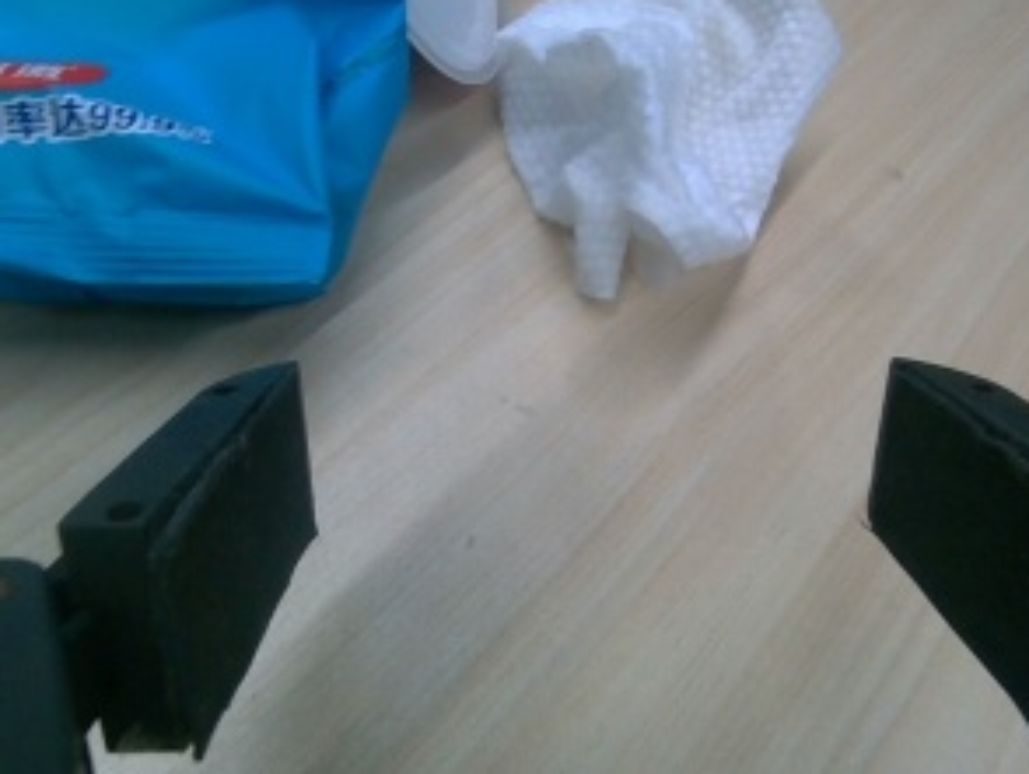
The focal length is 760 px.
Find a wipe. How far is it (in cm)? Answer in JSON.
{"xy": [670, 103], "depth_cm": 16.1}
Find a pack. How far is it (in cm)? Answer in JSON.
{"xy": [75, 110], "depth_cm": 12.5}
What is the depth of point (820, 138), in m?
0.232
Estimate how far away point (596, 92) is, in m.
0.168
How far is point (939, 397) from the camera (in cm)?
8.5
